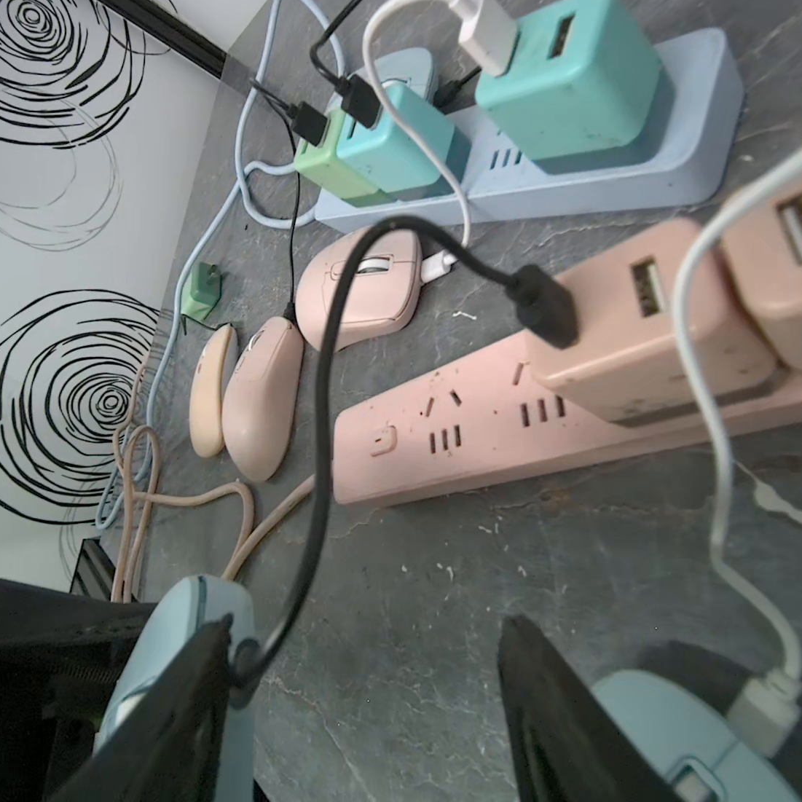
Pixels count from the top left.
In the picture, if the pink power strip seen at (476, 435) slid a little to the left, would the sideways gap between the pink power strip seen at (476, 435) and the pink charger seen at (643, 323) widen?
1. yes
2. no
Answer:
1. yes
Sweeping the pink charger seen at (643, 323) closer to the pink power strip seen at (476, 435): fingers go on which side of the pink charger seen at (643, 323), left or right, in the camera view?
1. right
2. left
Answer:
1. right
Is it correct to say that the pink power strip seen at (476, 435) sits farther from the camera than the pink charger seen at (643, 323)?
1. no
2. yes
Answer:
2. yes
